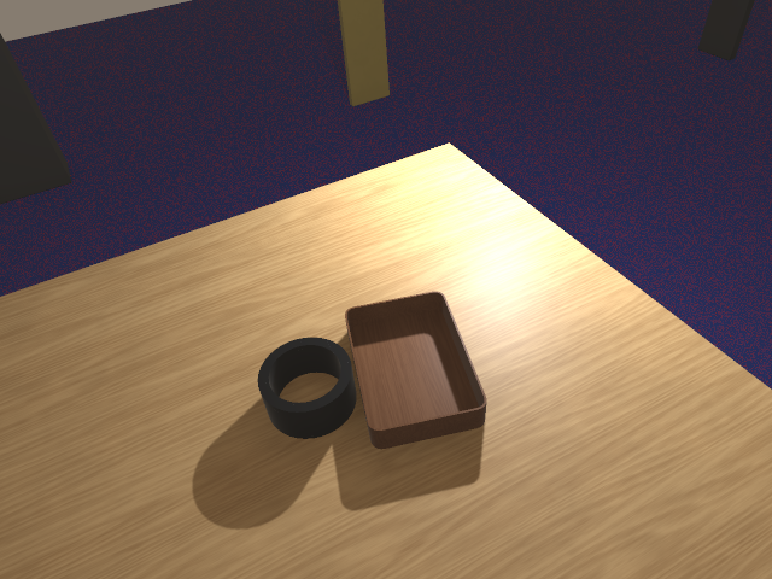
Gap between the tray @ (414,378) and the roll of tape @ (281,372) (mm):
4
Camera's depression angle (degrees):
43
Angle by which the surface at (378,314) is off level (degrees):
90
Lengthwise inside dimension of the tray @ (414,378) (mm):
172
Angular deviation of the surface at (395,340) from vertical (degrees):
90
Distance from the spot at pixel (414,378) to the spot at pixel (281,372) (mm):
147
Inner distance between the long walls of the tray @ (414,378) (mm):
118
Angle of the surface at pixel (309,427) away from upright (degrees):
0
